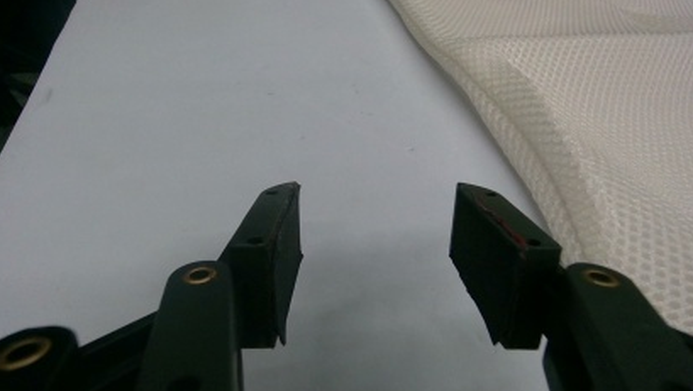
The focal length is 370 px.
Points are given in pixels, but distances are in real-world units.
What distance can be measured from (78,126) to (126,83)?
0.122ft

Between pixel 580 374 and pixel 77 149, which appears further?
pixel 77 149

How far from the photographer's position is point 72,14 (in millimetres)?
238

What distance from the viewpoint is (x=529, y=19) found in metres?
0.29

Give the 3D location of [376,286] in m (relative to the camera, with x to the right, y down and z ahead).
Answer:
(0.011, 0.033, 0.133)

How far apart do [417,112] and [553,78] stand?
8.0 cm

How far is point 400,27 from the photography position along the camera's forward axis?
10.26 inches

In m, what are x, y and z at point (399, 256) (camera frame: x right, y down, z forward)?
(0.020, 0.023, 0.141)

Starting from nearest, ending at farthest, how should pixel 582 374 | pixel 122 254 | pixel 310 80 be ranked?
pixel 582 374 < pixel 122 254 < pixel 310 80

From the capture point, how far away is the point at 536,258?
71mm

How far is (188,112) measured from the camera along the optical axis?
18.4 cm

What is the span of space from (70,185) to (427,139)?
0.16 m

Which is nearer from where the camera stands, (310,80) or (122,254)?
(122,254)

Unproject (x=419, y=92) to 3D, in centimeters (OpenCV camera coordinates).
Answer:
(4.2, -6.0, 21.2)

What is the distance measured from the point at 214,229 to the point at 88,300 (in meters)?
0.05

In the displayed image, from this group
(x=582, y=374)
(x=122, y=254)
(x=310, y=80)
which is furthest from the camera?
(x=310, y=80)

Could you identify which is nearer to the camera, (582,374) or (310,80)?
(582,374)

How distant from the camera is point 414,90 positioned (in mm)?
212

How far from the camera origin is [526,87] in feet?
0.62

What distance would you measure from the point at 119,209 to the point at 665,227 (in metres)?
0.22

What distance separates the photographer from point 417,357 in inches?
4.64

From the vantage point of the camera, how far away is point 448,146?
0.18m
